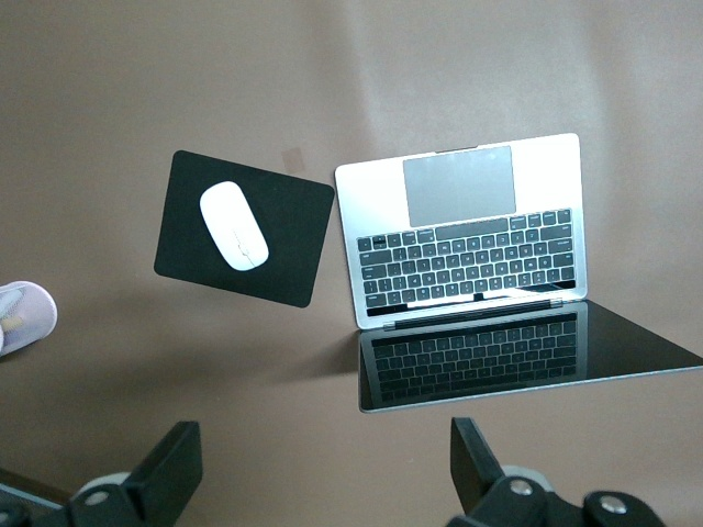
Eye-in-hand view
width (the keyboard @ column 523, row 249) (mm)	92
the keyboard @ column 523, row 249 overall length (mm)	271
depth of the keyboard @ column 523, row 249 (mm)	539
